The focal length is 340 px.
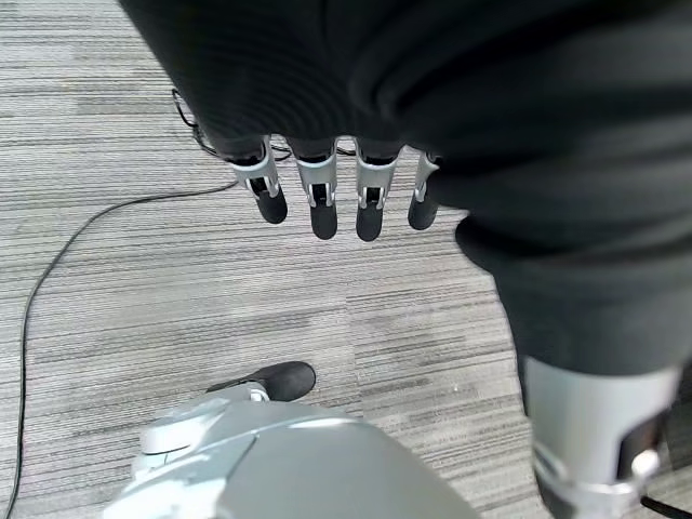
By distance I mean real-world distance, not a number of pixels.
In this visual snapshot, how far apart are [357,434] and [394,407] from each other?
0.461m

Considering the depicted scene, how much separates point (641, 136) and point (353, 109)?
0.162 ft

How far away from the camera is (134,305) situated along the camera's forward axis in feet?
1.795

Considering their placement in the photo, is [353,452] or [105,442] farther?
[105,442]

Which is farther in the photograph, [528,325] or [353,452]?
[353,452]

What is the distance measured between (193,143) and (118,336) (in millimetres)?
363

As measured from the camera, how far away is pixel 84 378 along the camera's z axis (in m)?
0.511

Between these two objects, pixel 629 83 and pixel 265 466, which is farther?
pixel 265 466

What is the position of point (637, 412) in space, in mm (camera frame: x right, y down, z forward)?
(58, 27, 69)

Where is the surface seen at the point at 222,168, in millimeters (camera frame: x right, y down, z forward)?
(-241, -211, 626)

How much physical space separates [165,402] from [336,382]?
27.4cm

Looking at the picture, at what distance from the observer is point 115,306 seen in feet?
1.776

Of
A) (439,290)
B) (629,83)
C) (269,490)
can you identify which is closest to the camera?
(629,83)

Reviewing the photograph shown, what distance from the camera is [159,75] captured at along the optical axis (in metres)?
0.630

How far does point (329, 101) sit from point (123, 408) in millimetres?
611

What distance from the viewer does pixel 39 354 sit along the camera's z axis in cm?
50.2

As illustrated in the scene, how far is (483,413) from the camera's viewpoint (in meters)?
0.654

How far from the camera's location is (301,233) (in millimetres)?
632

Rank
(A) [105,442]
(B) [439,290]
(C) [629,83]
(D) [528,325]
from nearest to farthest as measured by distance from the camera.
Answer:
(C) [629,83]
(D) [528,325]
(A) [105,442]
(B) [439,290]

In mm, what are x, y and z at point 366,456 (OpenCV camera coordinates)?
(7, 86, 165)

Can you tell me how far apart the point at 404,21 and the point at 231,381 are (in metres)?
0.592

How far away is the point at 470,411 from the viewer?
2.123 ft

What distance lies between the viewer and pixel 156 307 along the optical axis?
0.554 metres
